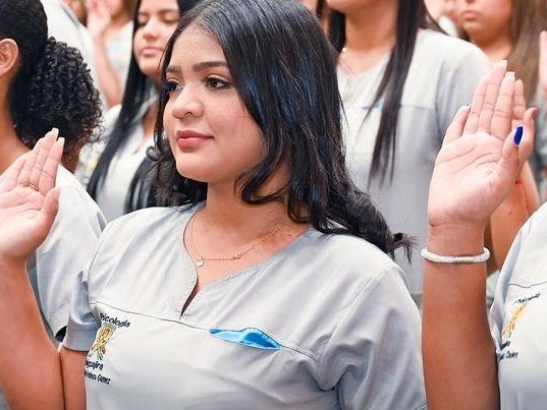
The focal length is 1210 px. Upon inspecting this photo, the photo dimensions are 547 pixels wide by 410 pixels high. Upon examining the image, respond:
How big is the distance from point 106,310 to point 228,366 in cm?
24

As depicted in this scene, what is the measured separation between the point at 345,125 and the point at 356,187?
0.21 metres

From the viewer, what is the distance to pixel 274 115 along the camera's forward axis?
1.75 meters

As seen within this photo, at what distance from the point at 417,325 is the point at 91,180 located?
1.77 m

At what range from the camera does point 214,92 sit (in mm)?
1765

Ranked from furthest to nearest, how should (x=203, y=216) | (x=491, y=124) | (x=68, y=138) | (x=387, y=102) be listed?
1. (x=387, y=102)
2. (x=68, y=138)
3. (x=203, y=216)
4. (x=491, y=124)

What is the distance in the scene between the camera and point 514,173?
152 cm

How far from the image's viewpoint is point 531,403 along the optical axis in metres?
1.42

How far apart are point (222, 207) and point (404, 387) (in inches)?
15.4

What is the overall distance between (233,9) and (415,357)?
0.57 m

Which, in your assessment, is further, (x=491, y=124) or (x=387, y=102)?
(x=387, y=102)

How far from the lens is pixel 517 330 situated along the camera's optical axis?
147 cm

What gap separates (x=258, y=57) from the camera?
1.75m

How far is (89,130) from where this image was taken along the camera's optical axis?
93.1 inches

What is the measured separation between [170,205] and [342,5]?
1166 millimetres

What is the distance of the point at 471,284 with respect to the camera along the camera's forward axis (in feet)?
4.93

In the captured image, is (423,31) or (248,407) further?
(423,31)

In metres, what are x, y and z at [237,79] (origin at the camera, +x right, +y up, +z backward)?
(-0.05, 0.18, -1.75)

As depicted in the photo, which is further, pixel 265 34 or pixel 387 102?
pixel 387 102

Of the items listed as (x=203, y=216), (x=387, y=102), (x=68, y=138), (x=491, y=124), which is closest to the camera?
(x=491, y=124)

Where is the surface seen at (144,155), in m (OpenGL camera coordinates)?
(-0.34, 0.13, -3.22)

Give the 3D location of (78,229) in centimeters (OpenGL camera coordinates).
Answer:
(-33, -4, -211)

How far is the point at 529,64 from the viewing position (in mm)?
3725
